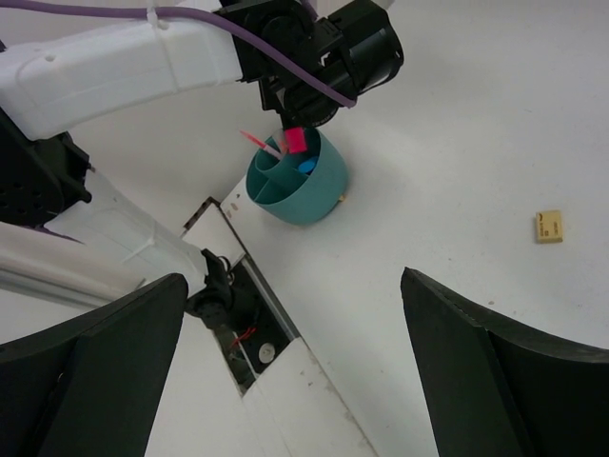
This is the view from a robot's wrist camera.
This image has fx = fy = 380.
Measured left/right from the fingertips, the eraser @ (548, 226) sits 26 cm right.
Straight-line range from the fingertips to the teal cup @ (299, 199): 39 cm.
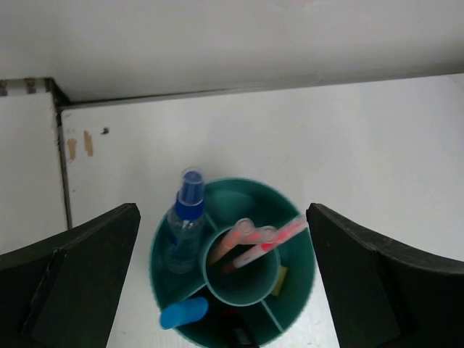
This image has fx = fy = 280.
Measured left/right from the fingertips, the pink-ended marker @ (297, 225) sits 5 cm right.
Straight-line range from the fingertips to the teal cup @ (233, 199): 18 cm.
